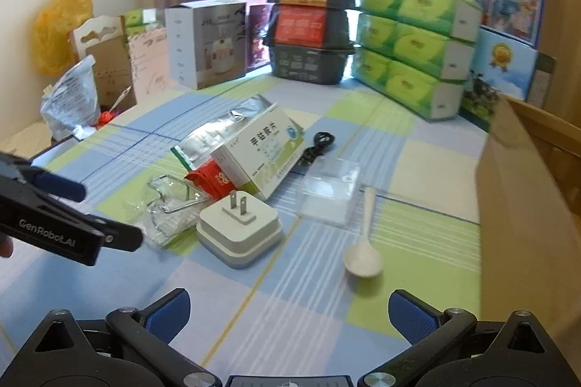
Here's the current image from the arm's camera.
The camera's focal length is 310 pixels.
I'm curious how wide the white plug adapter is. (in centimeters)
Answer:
6.5 cm
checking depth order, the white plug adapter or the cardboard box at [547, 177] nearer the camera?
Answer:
the cardboard box
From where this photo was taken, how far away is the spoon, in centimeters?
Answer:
26.2 cm
